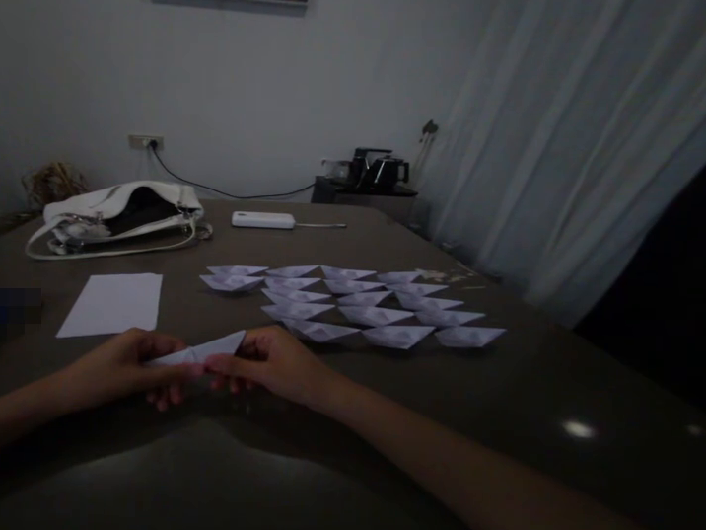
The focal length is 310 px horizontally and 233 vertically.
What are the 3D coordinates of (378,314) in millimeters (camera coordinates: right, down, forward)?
(26, 83, 451)

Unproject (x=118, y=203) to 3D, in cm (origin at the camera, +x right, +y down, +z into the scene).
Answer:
(-43.5, -15.1, 48.5)

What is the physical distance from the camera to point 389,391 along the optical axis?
58.6cm

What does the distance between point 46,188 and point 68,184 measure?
13.7 centimetres

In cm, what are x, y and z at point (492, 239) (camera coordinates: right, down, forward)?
(50.7, -14.3, 144.7)

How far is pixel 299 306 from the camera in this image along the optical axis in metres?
0.421

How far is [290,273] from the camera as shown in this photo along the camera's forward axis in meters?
0.489

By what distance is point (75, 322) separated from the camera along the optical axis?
300mm

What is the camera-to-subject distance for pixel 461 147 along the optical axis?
1.557m

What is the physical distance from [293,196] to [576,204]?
3.313 ft

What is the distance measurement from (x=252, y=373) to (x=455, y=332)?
0.883 feet

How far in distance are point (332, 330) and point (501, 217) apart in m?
1.226

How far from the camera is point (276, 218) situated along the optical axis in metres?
0.708

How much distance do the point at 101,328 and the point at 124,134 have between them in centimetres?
138.0

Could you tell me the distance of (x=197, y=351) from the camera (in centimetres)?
26.2

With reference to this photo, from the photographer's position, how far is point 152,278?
1.361ft

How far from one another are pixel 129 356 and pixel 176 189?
0.493 m

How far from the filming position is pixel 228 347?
274mm
